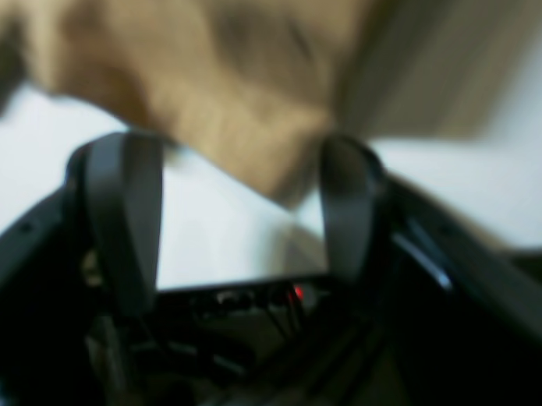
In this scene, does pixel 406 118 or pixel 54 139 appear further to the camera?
pixel 54 139

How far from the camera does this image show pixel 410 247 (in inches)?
3.05

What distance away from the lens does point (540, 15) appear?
10.1 cm

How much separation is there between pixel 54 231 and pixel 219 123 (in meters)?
0.067

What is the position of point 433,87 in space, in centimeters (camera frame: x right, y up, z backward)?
(4.1, 2.9, -11.1)

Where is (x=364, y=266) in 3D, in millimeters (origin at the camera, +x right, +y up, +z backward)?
(18, -13, -87)

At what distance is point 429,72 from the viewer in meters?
0.111

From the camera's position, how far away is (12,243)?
2.84 inches

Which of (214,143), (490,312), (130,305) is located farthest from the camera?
(214,143)

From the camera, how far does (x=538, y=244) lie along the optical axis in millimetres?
103

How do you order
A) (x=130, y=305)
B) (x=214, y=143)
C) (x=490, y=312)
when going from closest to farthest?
(x=490, y=312) < (x=130, y=305) < (x=214, y=143)

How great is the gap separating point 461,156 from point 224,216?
0.232ft

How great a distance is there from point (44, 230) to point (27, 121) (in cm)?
13.2

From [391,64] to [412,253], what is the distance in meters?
0.060

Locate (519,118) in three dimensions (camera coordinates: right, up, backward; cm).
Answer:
(5.7, 2.0, -10.3)

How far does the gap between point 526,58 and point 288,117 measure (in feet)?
0.190

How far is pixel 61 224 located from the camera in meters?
0.078

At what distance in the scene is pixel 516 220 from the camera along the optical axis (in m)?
0.104

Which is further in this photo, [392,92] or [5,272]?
[392,92]

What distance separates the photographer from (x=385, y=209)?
0.275 feet

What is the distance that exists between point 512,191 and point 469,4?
0.152 ft

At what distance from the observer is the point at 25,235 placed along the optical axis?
0.243ft
